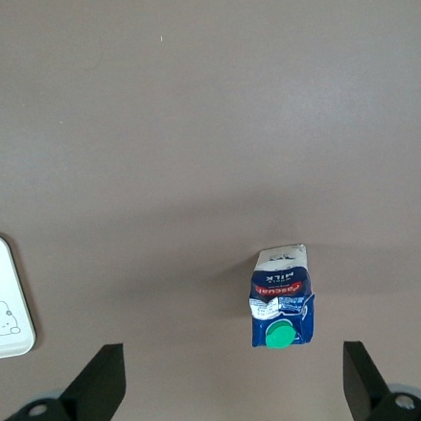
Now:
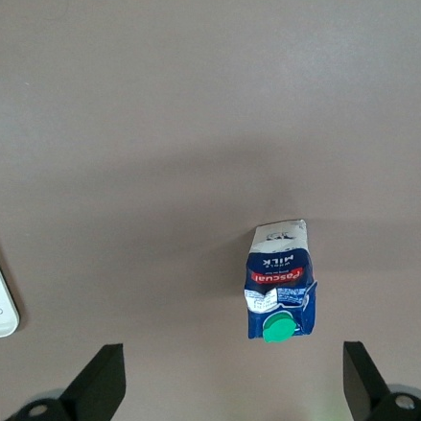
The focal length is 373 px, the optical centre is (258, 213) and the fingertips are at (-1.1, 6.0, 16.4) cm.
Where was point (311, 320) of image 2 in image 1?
[310, 331]
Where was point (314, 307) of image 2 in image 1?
[312, 318]
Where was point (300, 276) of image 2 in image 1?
[299, 288]
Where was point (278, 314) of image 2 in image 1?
[279, 321]
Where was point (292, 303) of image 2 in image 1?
[292, 311]
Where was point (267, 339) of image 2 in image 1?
[269, 346]
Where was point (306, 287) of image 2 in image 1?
[304, 297]
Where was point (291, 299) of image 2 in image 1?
[290, 307]
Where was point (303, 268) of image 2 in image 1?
[302, 282]
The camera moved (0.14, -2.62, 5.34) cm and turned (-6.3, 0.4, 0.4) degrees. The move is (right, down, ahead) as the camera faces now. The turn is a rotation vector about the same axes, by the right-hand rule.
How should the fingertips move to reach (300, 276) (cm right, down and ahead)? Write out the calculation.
Same point in image 1: (299, 288)
Lens distortion: small
Without the rotation = (299, 288) rotated by (6.3, -0.4, -0.4) degrees = (296, 246)
Shift in y = 246 - 276 = -30 px
Pixels from centre = 246 - 213 = 33 px
Depth = (focal length * move down - pixels from centre * move ahead) / shift = (373 * (-2.62) - 33 * 5.34) / (-30) = (-977.26 - 176.22) / (-30) = -1153.48 / (-30) = 38.4 cm
Right of the camera = (x - centre x) * depth / focal length = (300 - 258) * 38.4 / 373 = 4.3 cm
Down from the camera = (y - centre y) * depth / focal length = (276 - 213) * 38.4 / 373 = 6.5 cm
Offset = (right, down, depth) - fingertips = (4.3, 6.5, 38.4) - (-1.1, 6.0, 16.4) = (5.4, 0.5, 22.0) cm
Between the fingers? no
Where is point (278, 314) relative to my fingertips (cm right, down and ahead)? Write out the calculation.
Same point in image 1: (279, 321)
Lens distortion: small
Without the rotation = (279, 321) rotated by (6.3, -0.4, -0.4) degrees = (276, 278)
Shift in y = 278 - 314 = -36 px
Pixels from centre = 278 - 213 = 65 px
Depth = (focal length * move down - pixels from centre * move ahead) / shift = (373 * (-2.62) - 65 * 5.34) / (-36) = (-977.26 - 347.1) / (-36) = -1324.36 / (-36) = 36.8 cm
Right of the camera = (x - centre x) * depth / focal length = (278 - 258) * 36.8 / 373 = 2.0 cm
Down from the camera = (y - centre y) * depth / focal length = (314 - 213) * 36.8 / 373 = 10.0 cm
Offset = (right, down, depth) - fingertips = (2.0, 10.0, 36.8) - (-1.1, 6.0, 16.4) = (3.1, 4.0, 20.4) cm
Between the fingers? no
